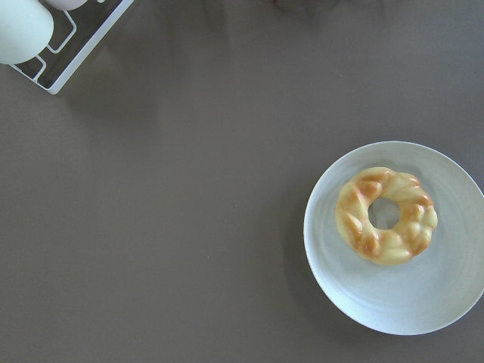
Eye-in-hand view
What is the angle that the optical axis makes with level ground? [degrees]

~79°

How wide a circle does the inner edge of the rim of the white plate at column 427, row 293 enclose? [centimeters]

~19 cm

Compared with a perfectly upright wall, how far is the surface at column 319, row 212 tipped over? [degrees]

~64°

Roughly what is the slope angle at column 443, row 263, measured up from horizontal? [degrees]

~12°

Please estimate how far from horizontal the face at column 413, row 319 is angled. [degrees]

~28°

